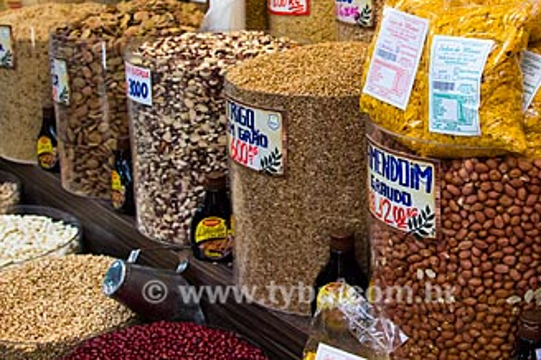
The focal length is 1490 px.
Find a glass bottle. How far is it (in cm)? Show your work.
Position in the image: (213, 223)
Endpoints: (210, 260), (216, 175)
Size in the image = √((216 - 210)² + (260 - 175)²) = 85 px
Physical size ≈ 16.5 cm
Distance = focal length × physical size / size in the image = 1490 × 16.5 / 85 = 289.2 cm
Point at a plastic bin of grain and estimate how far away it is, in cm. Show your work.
Position in the image: (296, 165)
Endpoints: (279, 307), (309, 47)
Size in the image = √((309 - 279)² + (307 - 47)²) = 262 px
Physical size ≈ 46.4 cm
Distance = focal length × physical size / size in the image = 1490 × 46.4 / 262 = 263.9 cm
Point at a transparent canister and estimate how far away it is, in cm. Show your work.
Position in the image: (182, 121)
Endpoints: (152, 238), (203, 33)
Size in the image = √((203 - 152)² + (238 - 33)²) = 211 px
Physical size ≈ 41.8 cm
Distance = focal length × physical size / size in the image = 1490 × 41.8 / 211 = 295.2 cm
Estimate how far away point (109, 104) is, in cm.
326.3
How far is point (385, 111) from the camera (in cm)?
233.5
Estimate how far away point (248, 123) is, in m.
2.65
